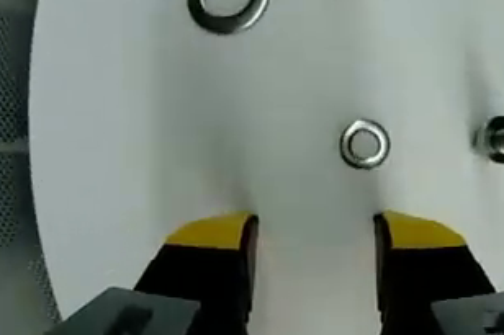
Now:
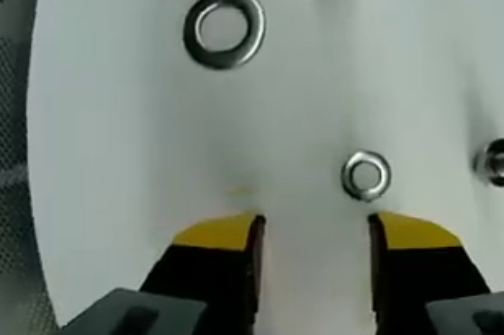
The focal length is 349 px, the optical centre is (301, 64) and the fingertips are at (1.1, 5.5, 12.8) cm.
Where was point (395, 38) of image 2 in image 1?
[398, 10]
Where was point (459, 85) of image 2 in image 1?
[460, 60]
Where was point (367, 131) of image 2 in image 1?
[368, 100]
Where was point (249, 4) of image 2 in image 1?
out of view
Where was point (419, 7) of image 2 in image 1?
out of view
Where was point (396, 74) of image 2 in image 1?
[399, 45]
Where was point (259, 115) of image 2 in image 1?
[261, 80]
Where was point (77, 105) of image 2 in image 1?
[81, 73]
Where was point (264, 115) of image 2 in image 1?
[266, 80]
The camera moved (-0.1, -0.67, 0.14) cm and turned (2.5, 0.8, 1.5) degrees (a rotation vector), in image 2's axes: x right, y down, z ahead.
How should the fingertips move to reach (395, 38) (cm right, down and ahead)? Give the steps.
Match in image 1: (398, 10)
Lens distortion: small
Without the rotation = (398, 10) rotated by (-2.5, -0.8, -1.5) degrees = (391, 23)
Shift in y = 23 − 38 = -15 px
Pixels from centre = 23 − 64 = -41 px
Depth = (focal length × move down − pixels from centre × move ahead) / shift = (349 × (-0.67) − (-41) × 0.14) / (-15) = (-233.83 − (-5.74)) / (-15) = -228.09 / (-15) = 15.2 cm
Right of the camera = (x − centre x) × depth / focal length = (395 − 301) × 15.2 / 349 = 4.1 cm
Down from the camera = (y − centre y) × depth / focal length = (38 − 64) × 15.2 / 349 = -1.1 cm
From the fingertips = (right, down, depth) − fingertips = (4.1, -1.1, 15.2) − (1.1, 5.5, 12.8) = (3.0, -6.6, 2.4) cm
Between the fingers? no
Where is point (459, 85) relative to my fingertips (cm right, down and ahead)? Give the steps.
Match in image 1: (460, 60)
Lens distortion: too large to triangulate
Estimated depth ≈ 13.6 cm
Right of the camera ≈ 6.6 cm
Down from the camera ≈ 0.9 cm
From the fingertips = (right, down, depth) − fingertips = (6.6, 0.9, 13.6) − (1.1, 5.5, 12.8) = (5.5, -4.6, 0.8) cm
Between the fingers? no
